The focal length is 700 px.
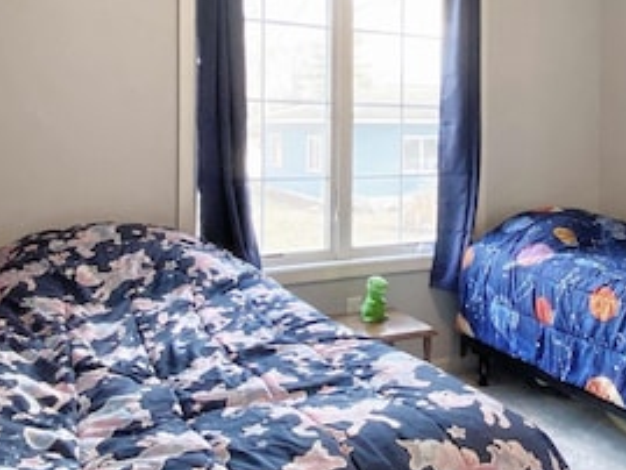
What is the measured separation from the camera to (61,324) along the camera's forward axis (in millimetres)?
2171

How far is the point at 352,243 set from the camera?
341 cm

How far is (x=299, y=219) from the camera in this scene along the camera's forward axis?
3.32 m

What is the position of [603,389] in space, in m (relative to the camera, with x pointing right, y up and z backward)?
(1.11, -0.58, -2.57)

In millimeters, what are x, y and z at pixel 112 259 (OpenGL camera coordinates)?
(-678, -72, -2574)

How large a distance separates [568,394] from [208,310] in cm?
156

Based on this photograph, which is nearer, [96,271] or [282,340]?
[282,340]

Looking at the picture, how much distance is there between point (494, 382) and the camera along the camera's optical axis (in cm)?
347

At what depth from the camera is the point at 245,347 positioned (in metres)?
1.86

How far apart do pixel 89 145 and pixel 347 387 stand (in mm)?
1755

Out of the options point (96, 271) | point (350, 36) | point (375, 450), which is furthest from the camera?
point (350, 36)

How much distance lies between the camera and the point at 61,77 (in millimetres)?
2810

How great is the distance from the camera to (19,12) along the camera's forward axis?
272 centimetres

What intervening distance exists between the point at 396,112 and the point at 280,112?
0.61m

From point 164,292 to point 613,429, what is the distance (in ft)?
6.33

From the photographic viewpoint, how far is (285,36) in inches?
124

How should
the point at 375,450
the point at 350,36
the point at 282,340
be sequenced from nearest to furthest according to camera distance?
the point at 375,450 → the point at 282,340 → the point at 350,36

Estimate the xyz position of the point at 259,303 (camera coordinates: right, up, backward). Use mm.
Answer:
(-151, -203, -2231)

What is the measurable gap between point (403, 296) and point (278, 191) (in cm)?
84

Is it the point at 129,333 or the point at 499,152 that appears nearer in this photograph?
the point at 129,333

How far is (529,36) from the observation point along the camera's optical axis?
358 centimetres

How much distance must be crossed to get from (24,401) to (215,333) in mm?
552
